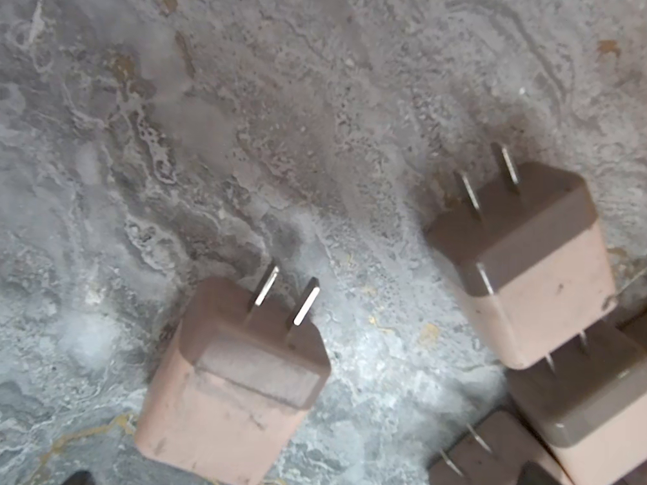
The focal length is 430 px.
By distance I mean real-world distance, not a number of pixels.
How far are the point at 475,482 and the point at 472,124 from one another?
0.115 m

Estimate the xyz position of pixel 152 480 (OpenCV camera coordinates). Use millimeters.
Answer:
(-59, 77, 147)

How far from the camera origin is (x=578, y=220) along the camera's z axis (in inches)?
4.72

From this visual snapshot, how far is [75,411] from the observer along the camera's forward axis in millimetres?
133

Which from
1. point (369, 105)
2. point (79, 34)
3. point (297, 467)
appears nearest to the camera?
point (79, 34)

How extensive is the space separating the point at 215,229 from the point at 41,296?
0.052 metres

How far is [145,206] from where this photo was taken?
11.9 cm

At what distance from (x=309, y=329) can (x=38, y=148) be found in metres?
0.087

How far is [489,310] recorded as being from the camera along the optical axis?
0.125 m

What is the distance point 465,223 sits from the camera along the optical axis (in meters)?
0.129

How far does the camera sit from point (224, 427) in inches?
4.57

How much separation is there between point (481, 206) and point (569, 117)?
0.041 meters

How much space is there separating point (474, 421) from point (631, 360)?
0.057m

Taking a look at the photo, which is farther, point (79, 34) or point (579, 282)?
point (579, 282)

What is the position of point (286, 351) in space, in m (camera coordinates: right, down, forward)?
(-0.010, 0.027, 0.114)

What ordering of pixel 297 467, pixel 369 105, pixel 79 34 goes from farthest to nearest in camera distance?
1. pixel 297 467
2. pixel 369 105
3. pixel 79 34

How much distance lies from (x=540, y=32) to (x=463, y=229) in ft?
0.191

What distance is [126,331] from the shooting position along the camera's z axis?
0.423ft

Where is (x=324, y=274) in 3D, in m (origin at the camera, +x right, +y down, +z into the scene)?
(0.000, 0.010, 0.138)

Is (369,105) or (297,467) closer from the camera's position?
(369,105)

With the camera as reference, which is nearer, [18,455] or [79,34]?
[79,34]

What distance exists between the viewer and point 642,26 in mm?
135

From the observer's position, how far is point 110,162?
0.113 m
